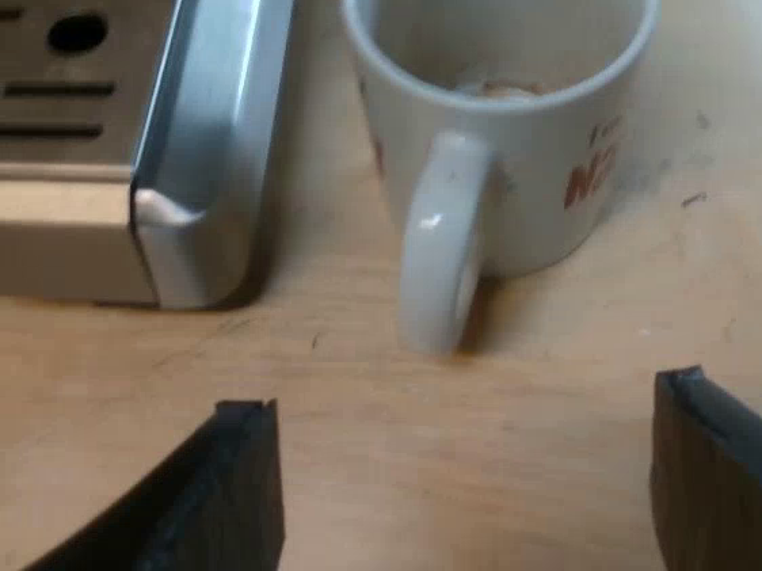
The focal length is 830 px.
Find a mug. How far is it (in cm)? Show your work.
Pixel: (543, 190)
Endpoints: (369, 135), (623, 135)
Size in pixels = 623 - 369 = 254 px
Real size ≈ 7.3 cm
Depth = focal length · real size / size in pixels = 830 · 7.3 / 254 = 23.9 cm
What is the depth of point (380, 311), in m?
0.28
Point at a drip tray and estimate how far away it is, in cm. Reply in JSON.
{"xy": [217, 124], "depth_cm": 25.3}
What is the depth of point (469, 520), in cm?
25.1
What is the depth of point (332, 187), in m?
0.30
